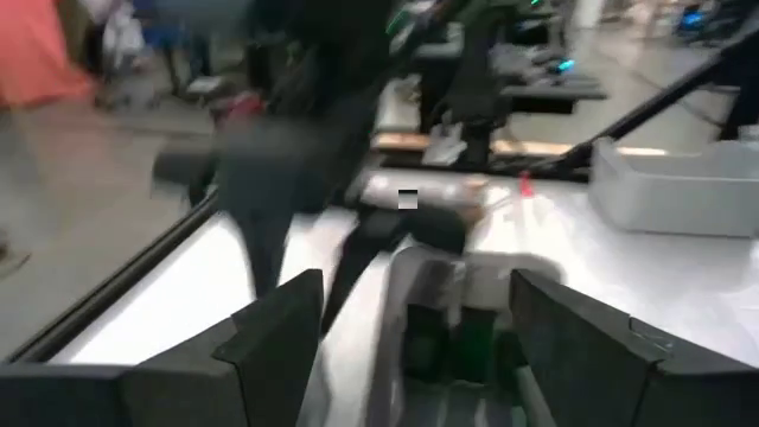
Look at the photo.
Lining my fingers up with the holder at pixel [457, 320] takes a sideways move of 4.2 centimetres to the right.
Measured from the camera, the holder at pixel [457, 320] is 27.3 centimetres away.
The vertical component of the holder at pixel [457, 320]'s offset from the gripper axis, in the wrist image, is 10.7 centimetres down.
